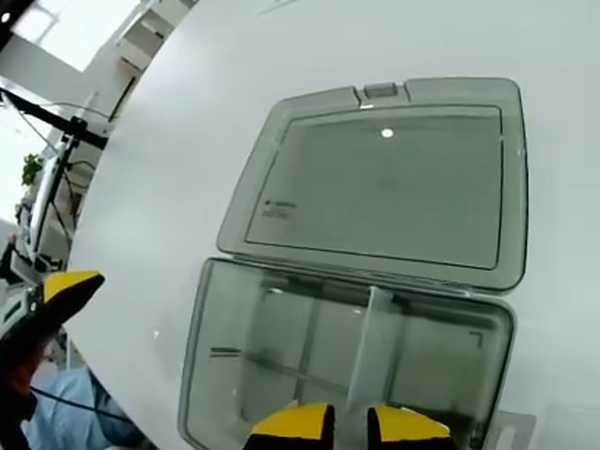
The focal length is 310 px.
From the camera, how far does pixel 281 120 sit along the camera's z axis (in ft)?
0.684

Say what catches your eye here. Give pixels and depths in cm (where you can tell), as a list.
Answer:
- tray (241, 357): 19.1 cm
- divider (370, 338)

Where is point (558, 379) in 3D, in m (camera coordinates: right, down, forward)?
(0.116, 0.067, 0.090)

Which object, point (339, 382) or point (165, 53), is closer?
point (339, 382)

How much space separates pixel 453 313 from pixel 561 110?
0.143 m

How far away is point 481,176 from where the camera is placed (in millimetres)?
124

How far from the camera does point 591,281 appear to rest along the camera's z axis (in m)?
0.095

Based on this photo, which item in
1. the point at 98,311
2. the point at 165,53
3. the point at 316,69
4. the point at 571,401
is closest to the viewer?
the point at 571,401

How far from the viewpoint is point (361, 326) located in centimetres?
15.5

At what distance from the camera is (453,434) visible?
0.108 metres

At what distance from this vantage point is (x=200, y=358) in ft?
0.541

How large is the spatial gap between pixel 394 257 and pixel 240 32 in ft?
1.426

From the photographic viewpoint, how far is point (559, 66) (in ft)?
0.439

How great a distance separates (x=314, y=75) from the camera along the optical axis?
0.255 metres

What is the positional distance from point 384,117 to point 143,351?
301mm

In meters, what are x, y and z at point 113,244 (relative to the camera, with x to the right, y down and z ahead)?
(-0.275, 0.018, 0.392)

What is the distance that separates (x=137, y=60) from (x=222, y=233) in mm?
4920

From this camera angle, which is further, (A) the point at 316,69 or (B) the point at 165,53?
(B) the point at 165,53
